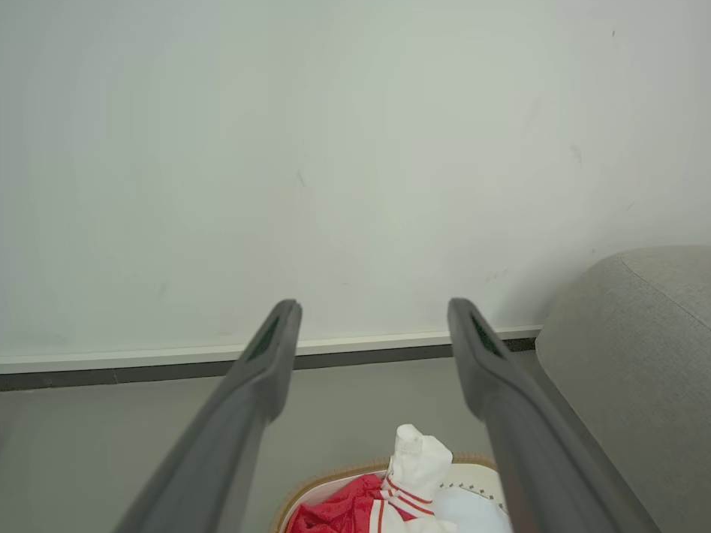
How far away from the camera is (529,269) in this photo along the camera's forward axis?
0.70 meters

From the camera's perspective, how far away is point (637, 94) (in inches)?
21.29

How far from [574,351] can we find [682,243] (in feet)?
1.41

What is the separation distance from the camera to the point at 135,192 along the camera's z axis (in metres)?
0.48

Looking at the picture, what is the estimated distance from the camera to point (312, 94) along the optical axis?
462 millimetres

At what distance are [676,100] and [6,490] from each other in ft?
3.78

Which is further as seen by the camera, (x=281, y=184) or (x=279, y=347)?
(x=281, y=184)

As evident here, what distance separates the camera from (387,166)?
0.53m

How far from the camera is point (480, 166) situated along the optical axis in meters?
0.56

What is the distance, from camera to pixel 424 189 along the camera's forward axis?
1.844 ft

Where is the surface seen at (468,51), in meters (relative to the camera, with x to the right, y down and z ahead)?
(0.144, -0.274, 0.468)

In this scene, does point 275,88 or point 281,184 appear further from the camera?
point 281,184

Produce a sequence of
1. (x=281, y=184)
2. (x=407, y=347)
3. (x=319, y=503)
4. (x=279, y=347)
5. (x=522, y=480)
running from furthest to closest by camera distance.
(x=407, y=347) > (x=281, y=184) > (x=319, y=503) > (x=279, y=347) > (x=522, y=480)

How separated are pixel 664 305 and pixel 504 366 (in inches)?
20.73

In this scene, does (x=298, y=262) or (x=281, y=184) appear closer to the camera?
(x=281, y=184)

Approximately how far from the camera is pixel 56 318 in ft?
1.83

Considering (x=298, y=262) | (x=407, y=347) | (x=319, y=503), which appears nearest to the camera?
(x=319, y=503)

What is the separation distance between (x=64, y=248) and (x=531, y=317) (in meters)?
0.84

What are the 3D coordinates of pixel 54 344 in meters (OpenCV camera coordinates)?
(-0.487, 0.126, 0.583)

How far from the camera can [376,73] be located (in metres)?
0.46

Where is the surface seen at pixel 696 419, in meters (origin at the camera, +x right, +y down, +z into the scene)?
(0.387, 0.173, 0.384)

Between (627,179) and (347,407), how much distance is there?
64.0cm

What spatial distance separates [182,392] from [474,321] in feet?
2.23
